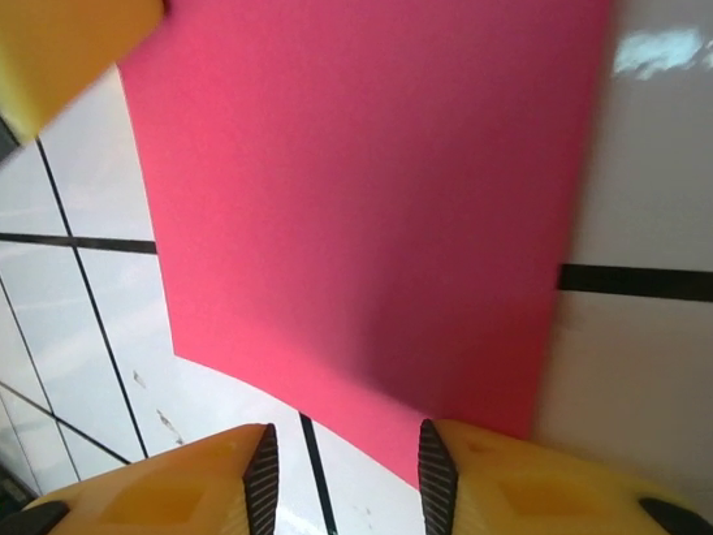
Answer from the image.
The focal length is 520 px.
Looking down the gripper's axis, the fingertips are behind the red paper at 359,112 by 0.018 metres.
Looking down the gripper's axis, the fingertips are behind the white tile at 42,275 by 0.114 metres.
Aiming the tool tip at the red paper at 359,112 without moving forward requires 0.001 metres right and 0.056 metres up.
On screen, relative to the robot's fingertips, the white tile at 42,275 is higher.
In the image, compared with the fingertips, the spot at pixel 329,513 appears lower.
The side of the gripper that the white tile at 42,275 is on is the left.
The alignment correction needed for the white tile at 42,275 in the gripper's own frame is 0.122 metres left and 0.026 metres down.
